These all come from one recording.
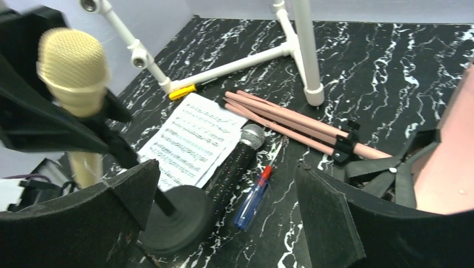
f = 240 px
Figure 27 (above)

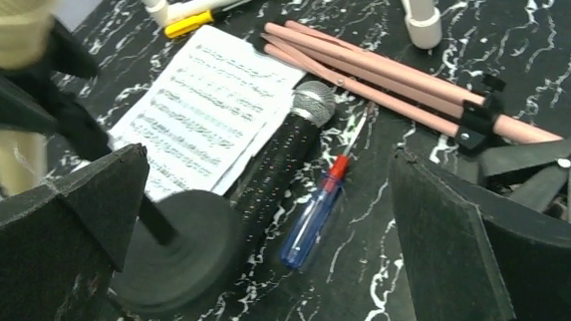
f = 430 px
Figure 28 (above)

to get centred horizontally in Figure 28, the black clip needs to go left.
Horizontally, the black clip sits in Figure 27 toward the right.
